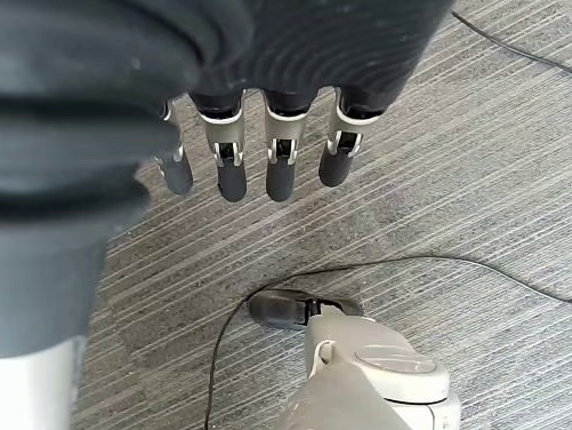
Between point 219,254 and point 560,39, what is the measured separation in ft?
2.192

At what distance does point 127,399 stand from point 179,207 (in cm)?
35.6

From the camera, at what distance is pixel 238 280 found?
623mm

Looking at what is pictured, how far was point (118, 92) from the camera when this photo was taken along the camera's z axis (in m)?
0.050

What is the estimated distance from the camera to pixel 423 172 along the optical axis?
2.102 ft

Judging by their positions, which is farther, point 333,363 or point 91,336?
point 91,336

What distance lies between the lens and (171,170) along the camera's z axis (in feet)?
0.526

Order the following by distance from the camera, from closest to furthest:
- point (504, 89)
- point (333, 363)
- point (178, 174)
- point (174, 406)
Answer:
point (178, 174)
point (333, 363)
point (174, 406)
point (504, 89)

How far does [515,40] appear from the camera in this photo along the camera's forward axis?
66.0 cm

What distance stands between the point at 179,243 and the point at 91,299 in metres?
0.596

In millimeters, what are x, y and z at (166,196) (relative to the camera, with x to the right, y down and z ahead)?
(-222, -35, 653)

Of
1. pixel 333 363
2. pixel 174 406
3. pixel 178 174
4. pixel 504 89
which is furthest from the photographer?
pixel 504 89

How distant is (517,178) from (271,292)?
17.40 inches

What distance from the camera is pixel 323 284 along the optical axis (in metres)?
0.618

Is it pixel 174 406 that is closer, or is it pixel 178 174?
pixel 178 174

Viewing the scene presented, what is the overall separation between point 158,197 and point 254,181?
181 mm

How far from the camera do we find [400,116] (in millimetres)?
656

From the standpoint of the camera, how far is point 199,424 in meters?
0.588

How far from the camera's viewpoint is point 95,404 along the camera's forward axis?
598 millimetres

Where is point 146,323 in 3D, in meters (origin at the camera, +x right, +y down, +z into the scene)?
(-0.251, 0.194, 0.618)

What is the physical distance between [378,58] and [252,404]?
0.622 m

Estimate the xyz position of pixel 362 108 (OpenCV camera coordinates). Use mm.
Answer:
(25, -36, 128)

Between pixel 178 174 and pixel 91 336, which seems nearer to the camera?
pixel 178 174
